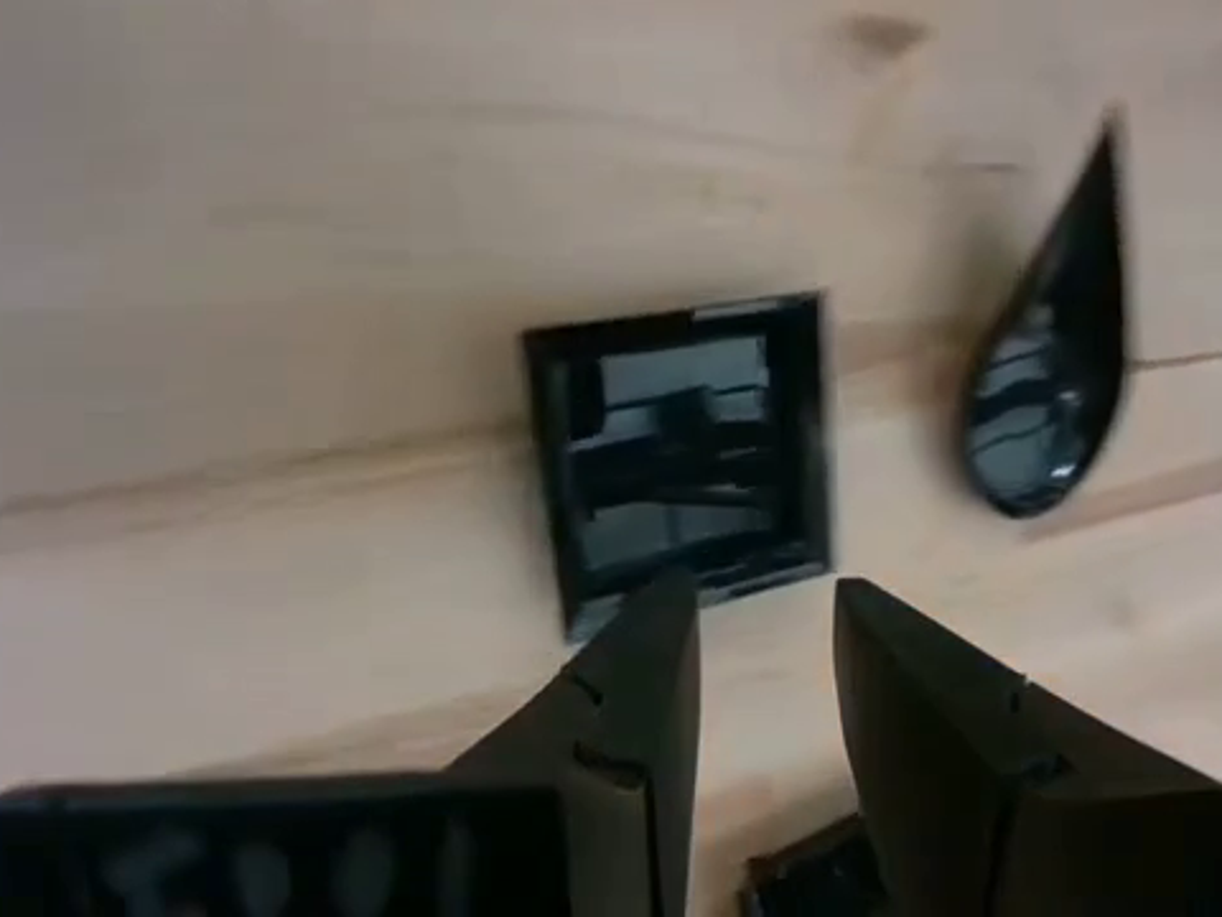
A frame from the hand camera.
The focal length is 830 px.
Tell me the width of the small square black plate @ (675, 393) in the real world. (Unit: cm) Approximately 6.0 cm
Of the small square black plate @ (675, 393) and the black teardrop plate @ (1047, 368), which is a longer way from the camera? The black teardrop plate
